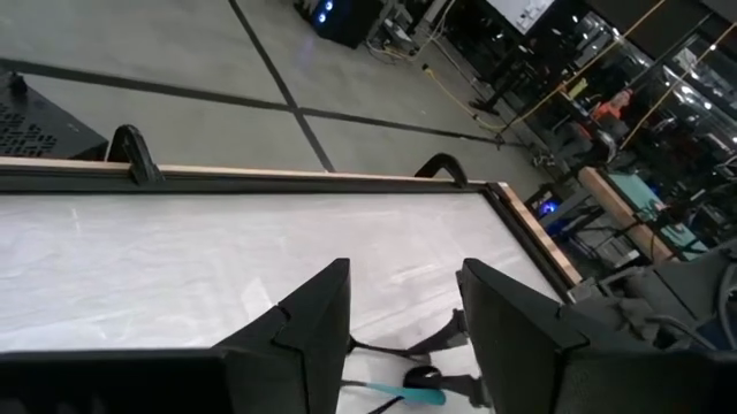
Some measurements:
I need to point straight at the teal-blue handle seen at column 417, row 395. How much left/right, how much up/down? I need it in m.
right by 0.037 meters, down by 0.263 meters

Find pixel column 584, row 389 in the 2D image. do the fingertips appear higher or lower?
higher

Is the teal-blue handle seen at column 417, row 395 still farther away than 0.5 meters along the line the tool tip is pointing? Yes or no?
no

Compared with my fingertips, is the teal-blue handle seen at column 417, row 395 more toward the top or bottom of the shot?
bottom

